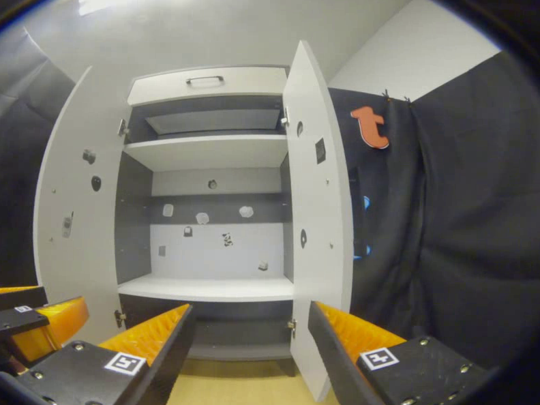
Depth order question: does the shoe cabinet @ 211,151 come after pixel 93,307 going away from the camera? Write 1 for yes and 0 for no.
1
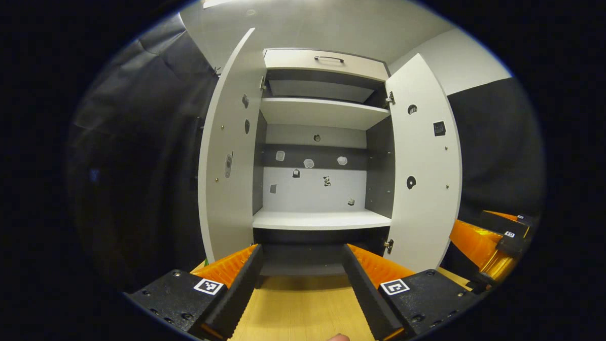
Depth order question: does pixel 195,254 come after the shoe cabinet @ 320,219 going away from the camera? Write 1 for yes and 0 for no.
1
